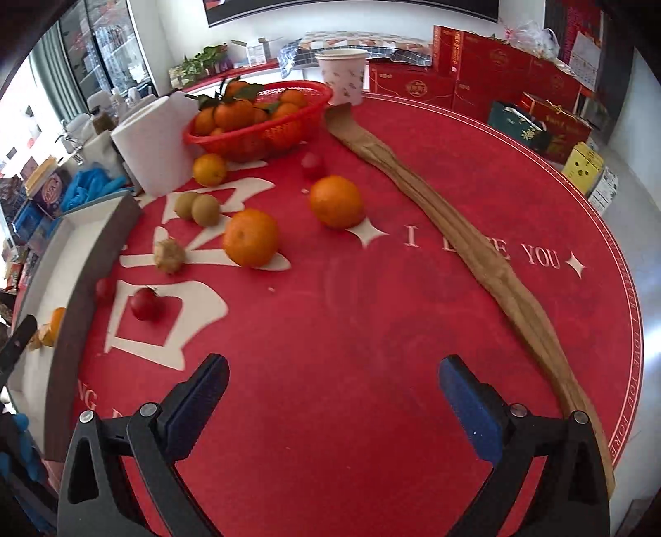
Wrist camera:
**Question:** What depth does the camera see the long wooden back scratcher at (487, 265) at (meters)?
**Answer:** 0.144 m.

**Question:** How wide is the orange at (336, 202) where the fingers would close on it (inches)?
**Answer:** 1.3 in.

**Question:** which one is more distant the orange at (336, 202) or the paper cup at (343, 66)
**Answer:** The paper cup.

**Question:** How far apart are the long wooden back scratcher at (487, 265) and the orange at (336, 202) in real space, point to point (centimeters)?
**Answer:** 10.7 cm.

